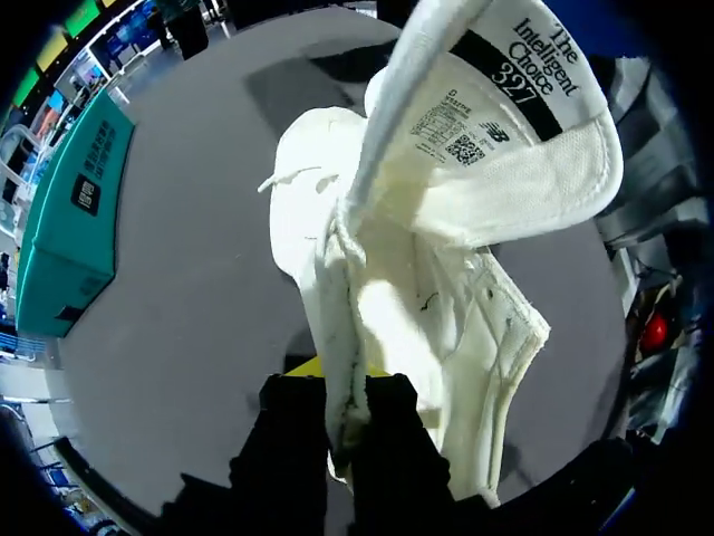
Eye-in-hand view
| depth excess of the point at [218, 92] over the point at [296, 294] | 8 centimeters. |
| more remote of the point at [440, 374] and the point at [341, 128] | The point at [341, 128]. |
